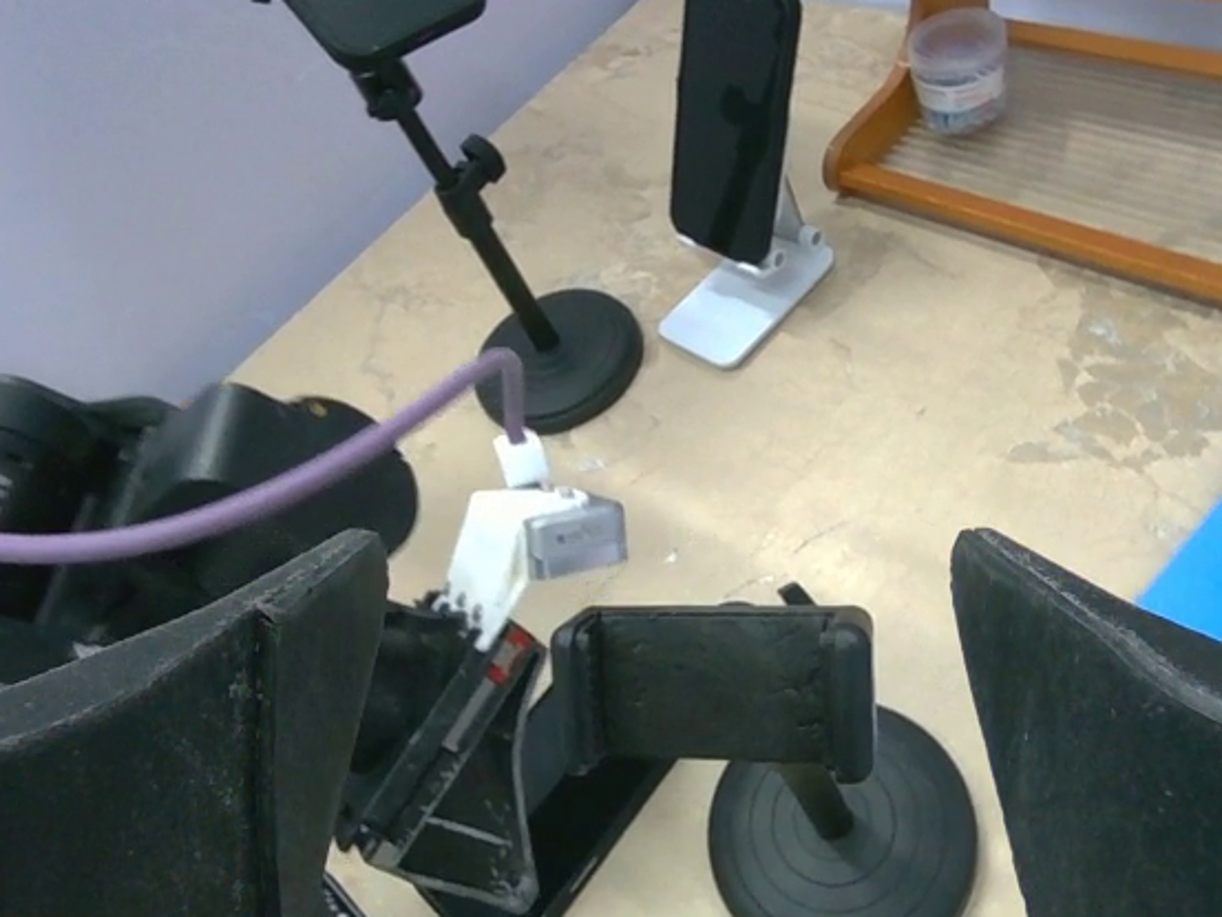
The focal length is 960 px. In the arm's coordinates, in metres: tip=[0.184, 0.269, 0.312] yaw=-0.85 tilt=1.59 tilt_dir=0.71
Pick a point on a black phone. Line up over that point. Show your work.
Black phone: pixel (741, 25)
Where the gripper would land: (796, 774)
Error right in the image ~ 0.000 m
Error up in the image ~ 0.398 m
Image right, in the arm's axes = (cos(yaw), sin(yaw)) = (cos(-0.85), sin(-0.85)) = (0.660, -0.751)
Image up, in the arm's axes = (-sin(yaw), cos(yaw)) = (0.751, 0.660)
Move = error right * image right + error up * image up = 0.000 * (0.660, -0.751) + 0.398 * (0.751, 0.660) = (0.299, 0.263) m
Goal = tip + move = (0.184, 0.269) + (0.299, 0.263) = (0.483, 0.532) m
Distance to move = sqrt(0.299**2 + 0.263**2) = 0.398 m
Lined up to begin with (within 0.02 m)? 0.398 >= 0.02, so no
